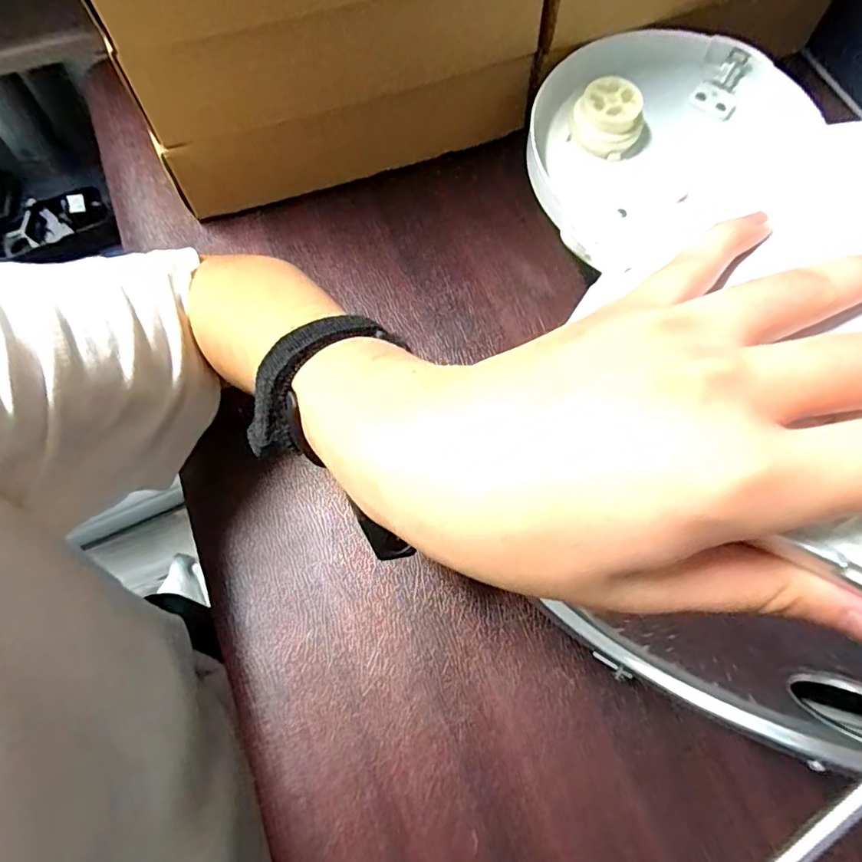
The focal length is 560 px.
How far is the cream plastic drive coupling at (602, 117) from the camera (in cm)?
39.4
